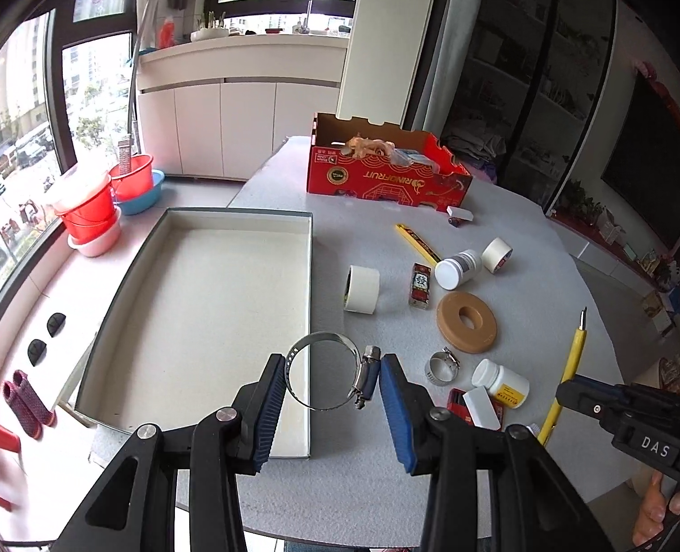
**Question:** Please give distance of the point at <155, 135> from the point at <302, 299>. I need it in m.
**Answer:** ~1.597 m

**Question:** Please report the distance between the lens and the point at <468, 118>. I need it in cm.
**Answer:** ~112.0 cm

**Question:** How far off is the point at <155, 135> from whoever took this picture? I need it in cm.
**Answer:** ~118.2 cm

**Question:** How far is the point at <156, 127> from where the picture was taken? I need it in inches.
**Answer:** ~44.9 in

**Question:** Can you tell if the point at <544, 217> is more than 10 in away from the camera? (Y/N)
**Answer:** Y

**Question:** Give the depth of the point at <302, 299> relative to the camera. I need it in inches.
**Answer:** ~11.7 in

